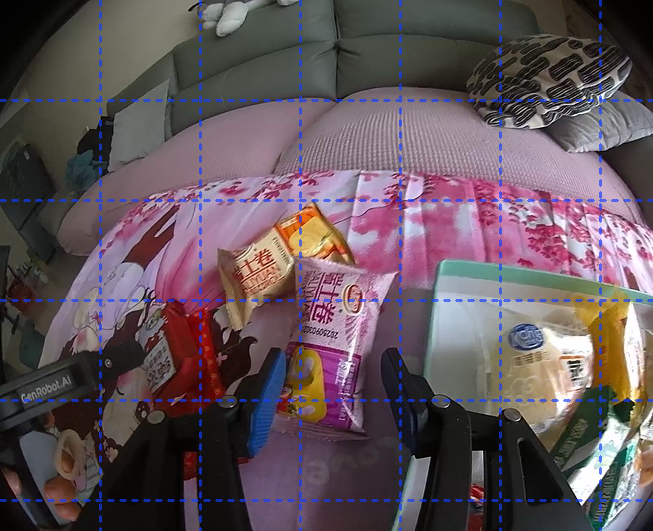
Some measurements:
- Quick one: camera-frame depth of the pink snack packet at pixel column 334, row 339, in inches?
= 5
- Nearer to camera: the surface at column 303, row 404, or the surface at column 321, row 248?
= surface at column 303, row 404
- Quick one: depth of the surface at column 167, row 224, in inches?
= 11
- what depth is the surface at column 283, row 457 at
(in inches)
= 5
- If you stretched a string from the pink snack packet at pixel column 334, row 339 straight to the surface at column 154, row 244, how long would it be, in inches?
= 10
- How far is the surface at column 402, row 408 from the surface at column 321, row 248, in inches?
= 5
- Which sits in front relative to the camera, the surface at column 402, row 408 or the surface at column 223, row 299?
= surface at column 402, row 408
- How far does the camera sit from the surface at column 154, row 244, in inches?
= 10
